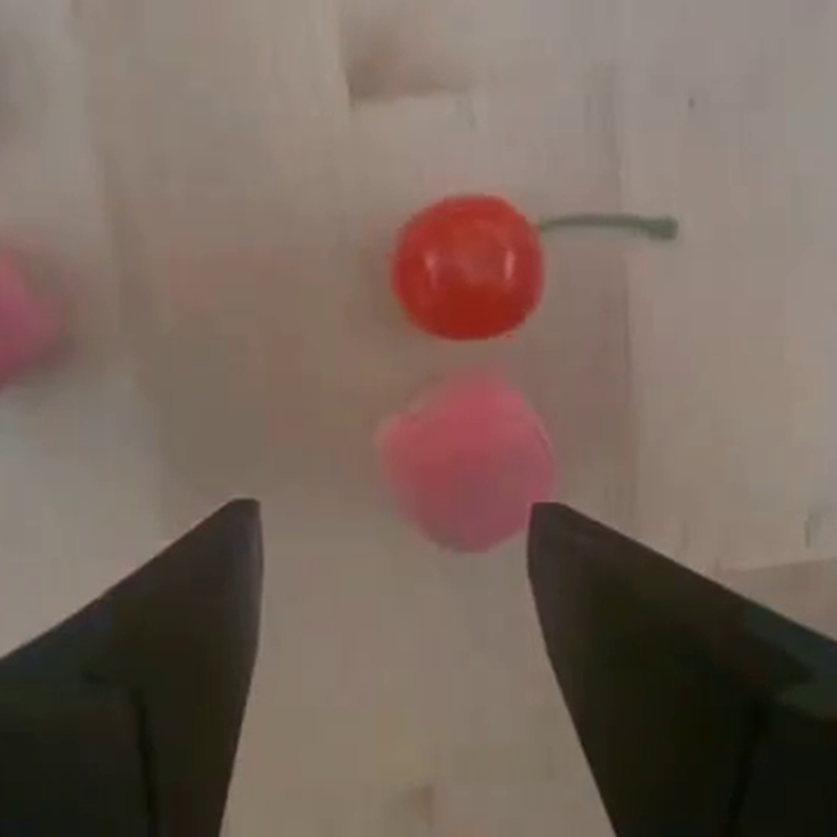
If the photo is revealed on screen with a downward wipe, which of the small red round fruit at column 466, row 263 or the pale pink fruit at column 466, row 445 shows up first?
The small red round fruit.
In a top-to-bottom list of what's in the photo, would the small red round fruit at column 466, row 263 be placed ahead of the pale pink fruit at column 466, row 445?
Yes.
